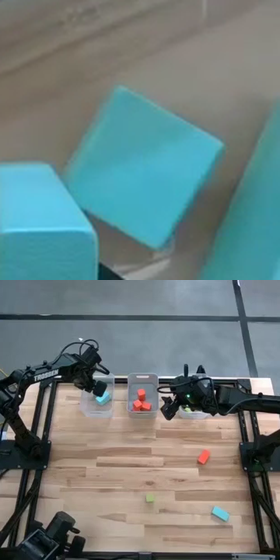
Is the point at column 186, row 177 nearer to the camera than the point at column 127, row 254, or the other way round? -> point at column 186, row 177
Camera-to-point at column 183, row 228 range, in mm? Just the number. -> 179
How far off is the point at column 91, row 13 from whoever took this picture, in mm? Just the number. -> 174
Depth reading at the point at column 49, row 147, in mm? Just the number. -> 173
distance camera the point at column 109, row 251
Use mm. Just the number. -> 176
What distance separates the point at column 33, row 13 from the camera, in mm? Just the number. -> 171
